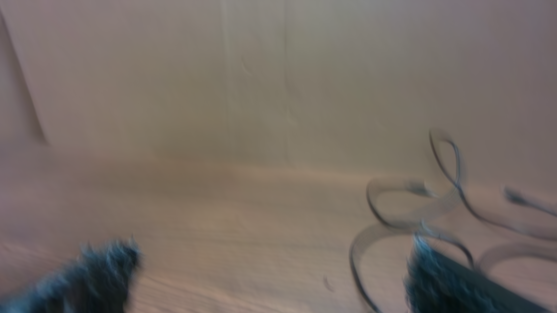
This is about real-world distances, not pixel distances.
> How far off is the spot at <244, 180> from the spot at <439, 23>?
around 18.8 in
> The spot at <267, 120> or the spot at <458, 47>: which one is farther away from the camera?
the spot at <267, 120>
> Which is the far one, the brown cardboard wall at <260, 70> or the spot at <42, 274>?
the brown cardboard wall at <260, 70>
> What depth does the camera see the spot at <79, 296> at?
around 2.7 in
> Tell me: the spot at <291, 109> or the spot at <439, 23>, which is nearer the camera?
the spot at <439, 23>
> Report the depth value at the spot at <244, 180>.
around 24.3 in
